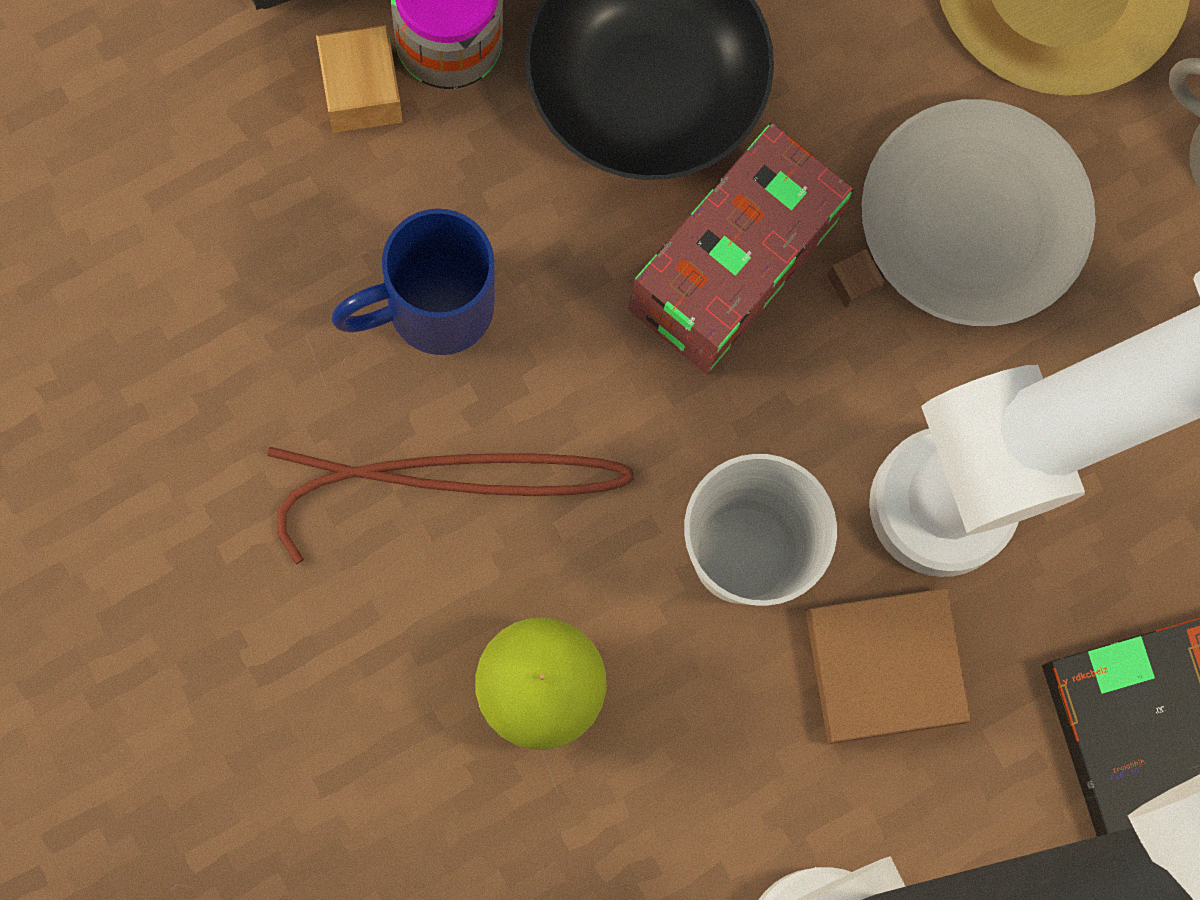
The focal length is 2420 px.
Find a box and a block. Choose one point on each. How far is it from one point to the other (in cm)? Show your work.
Box: at (739, 248), depth ≈ 146.7 cm
Block: at (359, 78), depth ≈ 151.1 cm
Gap in the image plane ≈ 25.9 cm
Depth gap = 151.1 - 146.7 = 4.4 cm
Distance = √(gap in the image plane² + depth gap²) = √(25.9² + 4.4²) = 26.3 cm
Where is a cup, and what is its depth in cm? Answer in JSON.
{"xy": [760, 530], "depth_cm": 151.0}
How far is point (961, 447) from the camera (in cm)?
131.2
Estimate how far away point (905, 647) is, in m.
1.482
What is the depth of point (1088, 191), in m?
1.540
